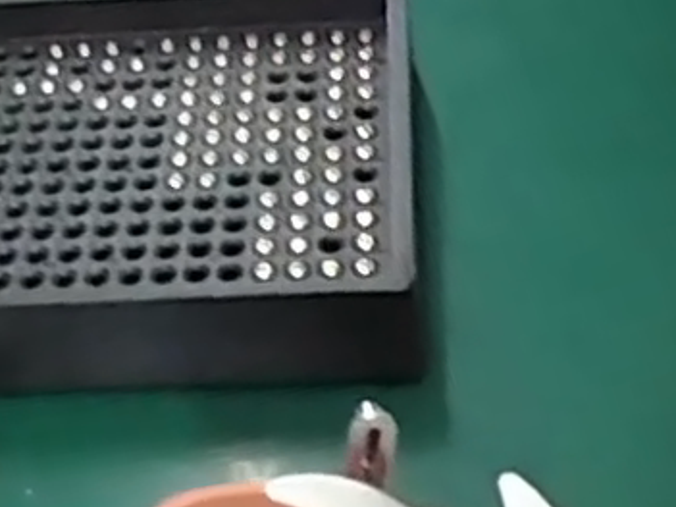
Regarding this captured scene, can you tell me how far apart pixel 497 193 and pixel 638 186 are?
0.028 metres

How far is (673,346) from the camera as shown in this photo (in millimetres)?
219

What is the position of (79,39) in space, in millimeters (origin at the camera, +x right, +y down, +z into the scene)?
(-54, -44, 266)

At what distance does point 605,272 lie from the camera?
0.231 meters

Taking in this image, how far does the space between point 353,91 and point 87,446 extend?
8.7 cm

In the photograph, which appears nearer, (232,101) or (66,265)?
(66,265)

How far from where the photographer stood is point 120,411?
0.219 metres

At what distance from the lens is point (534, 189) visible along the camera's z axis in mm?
248

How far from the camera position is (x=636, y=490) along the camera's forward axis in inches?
8.01

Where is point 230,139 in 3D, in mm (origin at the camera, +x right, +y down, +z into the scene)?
(-21, -22, 242)

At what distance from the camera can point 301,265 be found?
8.63 inches

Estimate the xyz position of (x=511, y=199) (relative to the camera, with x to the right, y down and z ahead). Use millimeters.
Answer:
(34, -10, 245)

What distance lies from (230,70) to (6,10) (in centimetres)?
5.0

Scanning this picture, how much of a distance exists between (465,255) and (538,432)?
0.040 meters

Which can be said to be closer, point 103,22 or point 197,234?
point 197,234

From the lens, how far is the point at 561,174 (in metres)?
0.251

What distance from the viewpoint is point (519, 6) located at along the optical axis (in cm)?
29.4

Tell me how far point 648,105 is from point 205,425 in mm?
118

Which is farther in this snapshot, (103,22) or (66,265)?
(103,22)

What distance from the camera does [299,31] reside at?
0.864ft

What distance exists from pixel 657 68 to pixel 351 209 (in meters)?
0.087
